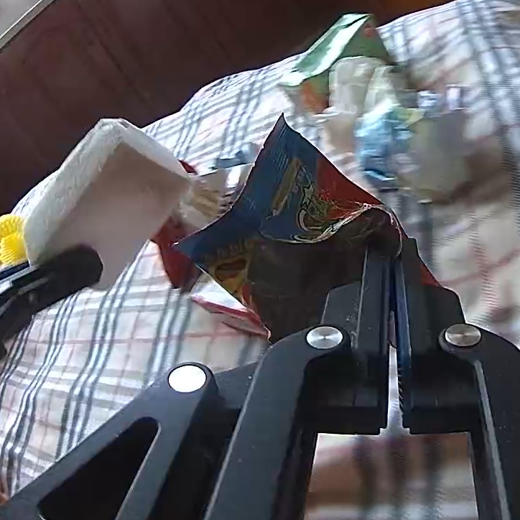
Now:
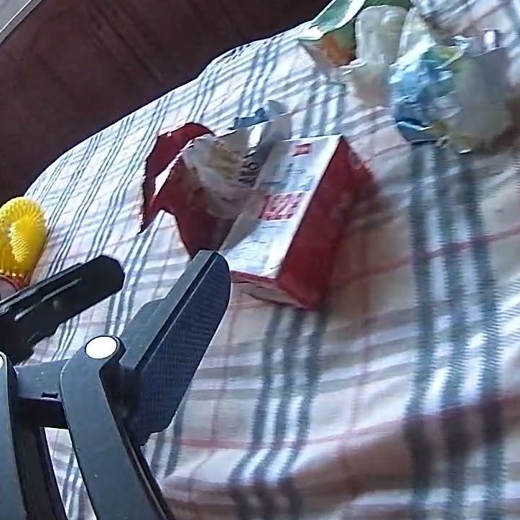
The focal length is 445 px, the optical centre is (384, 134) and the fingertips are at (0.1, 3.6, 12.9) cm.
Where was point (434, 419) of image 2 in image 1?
[381, 444]
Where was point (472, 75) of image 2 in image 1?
[430, 135]
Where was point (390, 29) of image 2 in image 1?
[362, 81]
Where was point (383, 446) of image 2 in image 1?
[334, 465]
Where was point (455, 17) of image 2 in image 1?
[428, 67]
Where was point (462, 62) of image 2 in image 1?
[420, 124]
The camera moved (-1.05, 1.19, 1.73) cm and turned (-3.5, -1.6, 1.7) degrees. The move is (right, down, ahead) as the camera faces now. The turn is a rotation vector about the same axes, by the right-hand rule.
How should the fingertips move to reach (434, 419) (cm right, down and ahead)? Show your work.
Match in image 1: (381, 444)
Lens distortion: too large to triangulate
Estimated depth ≈ 12.1 cm
Right of the camera ≈ 1.6 cm
Down from the camera ≈ 9.2 cm
Offset = (right, down, depth) − fingertips = (1.6, 9.2, 12.1) − (0.1, 3.6, 12.9) = (1.5, 5.6, -0.8) cm
Is that point where the fingertips would close? no
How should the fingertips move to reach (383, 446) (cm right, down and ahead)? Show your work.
Match in image 1: (334, 465)
Lens distortion: too large to triangulate
Estimated depth ≈ 12.2 cm
Right of the camera ≈ 0.0 cm
Down from the camera ≈ 10.4 cm
Offset = (right, down, depth) − fingertips = (0.0, 10.4, 12.2) − (0.1, 3.6, 12.9) = (-0.1, 6.8, -0.7) cm
Is that point where the fingertips would close? no
